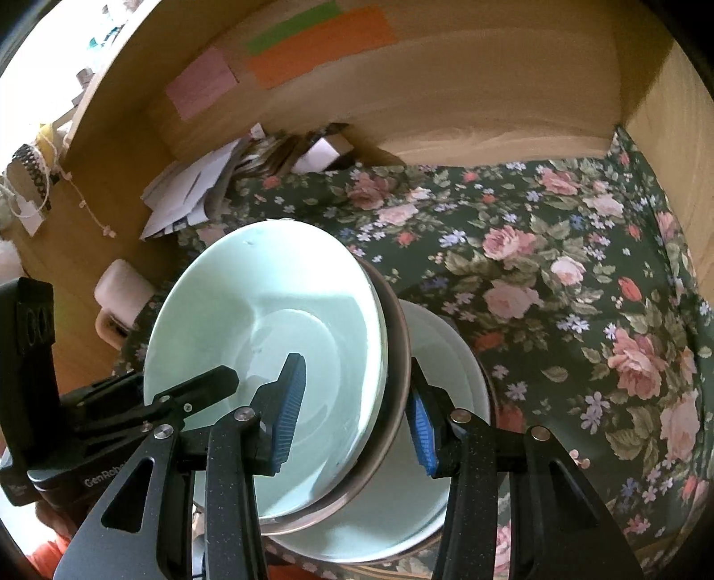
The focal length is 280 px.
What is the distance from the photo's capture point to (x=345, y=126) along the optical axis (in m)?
0.35

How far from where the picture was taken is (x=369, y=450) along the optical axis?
0.272 ft

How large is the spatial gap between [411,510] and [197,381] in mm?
143

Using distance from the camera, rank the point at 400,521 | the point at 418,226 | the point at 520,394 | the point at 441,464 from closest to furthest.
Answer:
the point at 441,464 → the point at 400,521 → the point at 520,394 → the point at 418,226

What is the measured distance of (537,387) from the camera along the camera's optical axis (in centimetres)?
14.7

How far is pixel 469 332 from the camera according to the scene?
200mm

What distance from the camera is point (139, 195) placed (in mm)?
374

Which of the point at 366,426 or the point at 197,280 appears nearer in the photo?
the point at 366,426

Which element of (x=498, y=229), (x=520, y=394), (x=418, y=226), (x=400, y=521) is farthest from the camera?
(x=418, y=226)

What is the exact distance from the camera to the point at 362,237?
0.32 m

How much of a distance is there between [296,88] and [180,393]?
1.313ft

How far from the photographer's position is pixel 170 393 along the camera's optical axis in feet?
0.39

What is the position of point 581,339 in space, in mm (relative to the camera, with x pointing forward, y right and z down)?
(151, 174, 32)

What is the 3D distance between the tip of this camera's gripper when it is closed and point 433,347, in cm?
7.2

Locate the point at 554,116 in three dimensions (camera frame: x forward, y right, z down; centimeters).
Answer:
(23.6, 28.0, -24.5)

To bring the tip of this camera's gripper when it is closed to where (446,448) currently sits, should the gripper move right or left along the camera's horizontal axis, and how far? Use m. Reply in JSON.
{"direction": "right", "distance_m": 0.027}

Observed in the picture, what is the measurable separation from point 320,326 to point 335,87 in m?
0.34

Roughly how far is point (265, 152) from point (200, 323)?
270mm

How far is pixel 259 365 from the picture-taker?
162mm

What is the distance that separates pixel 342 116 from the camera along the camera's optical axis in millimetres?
341

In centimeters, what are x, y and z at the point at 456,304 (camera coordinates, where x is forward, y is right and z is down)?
(22.2, 9.1, 0.7)

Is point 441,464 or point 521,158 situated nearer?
point 441,464

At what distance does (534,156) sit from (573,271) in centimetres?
21.7

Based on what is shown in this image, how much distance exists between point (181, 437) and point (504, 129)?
44.2 cm

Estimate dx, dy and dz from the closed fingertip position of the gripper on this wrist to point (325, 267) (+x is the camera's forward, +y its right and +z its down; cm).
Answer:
(0.7, -1.3, -5.1)

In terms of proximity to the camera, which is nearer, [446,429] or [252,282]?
[446,429]

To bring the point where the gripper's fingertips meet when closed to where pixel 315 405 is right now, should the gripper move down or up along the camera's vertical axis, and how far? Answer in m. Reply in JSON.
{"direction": "down", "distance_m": 0.021}
